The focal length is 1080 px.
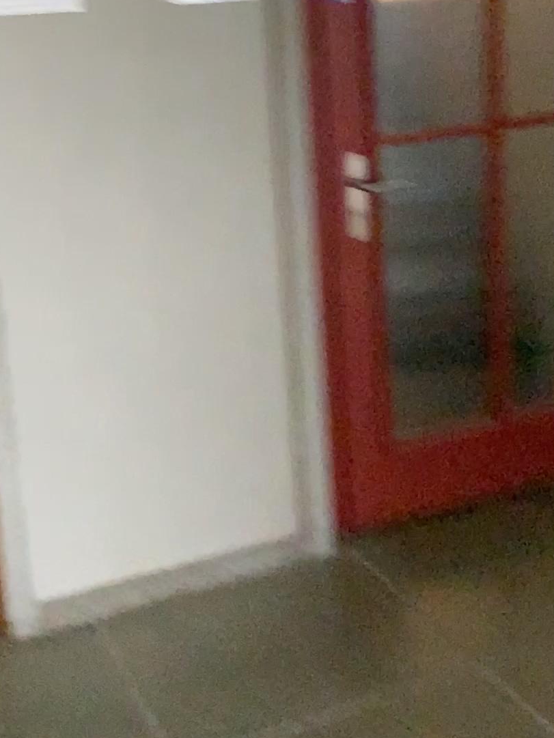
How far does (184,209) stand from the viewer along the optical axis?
2.66m

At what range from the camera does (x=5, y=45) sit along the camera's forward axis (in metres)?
2.37

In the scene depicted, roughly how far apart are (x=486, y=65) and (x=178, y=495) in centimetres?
167

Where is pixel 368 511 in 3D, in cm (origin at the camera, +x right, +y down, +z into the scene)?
(26, 40, 318)

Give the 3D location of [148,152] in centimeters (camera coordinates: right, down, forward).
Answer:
(-31, -52, 258)

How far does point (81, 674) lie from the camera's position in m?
2.54

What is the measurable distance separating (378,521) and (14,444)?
110cm

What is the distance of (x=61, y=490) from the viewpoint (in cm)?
273

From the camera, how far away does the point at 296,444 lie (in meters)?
2.97

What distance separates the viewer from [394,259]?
308cm

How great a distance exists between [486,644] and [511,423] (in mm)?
901

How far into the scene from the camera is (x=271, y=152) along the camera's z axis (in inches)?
106

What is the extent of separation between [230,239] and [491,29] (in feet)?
4.19

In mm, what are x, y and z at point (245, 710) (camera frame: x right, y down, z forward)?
(-69, 717, 2383)

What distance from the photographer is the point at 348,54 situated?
2.78 metres

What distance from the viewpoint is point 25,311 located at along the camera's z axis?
256 centimetres
